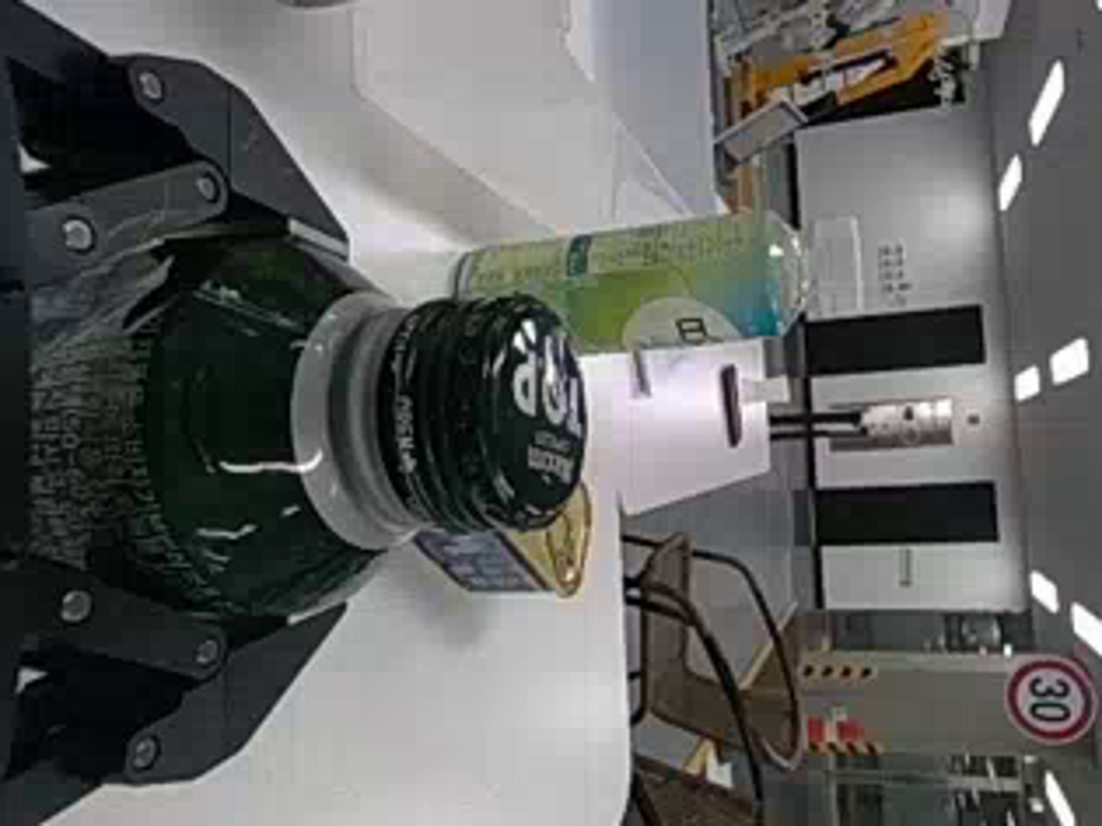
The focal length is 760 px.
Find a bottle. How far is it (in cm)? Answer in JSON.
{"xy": [697, 281], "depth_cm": 31.1}
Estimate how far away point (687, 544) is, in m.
2.163
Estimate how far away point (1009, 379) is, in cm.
1000.3
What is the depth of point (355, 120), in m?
0.292
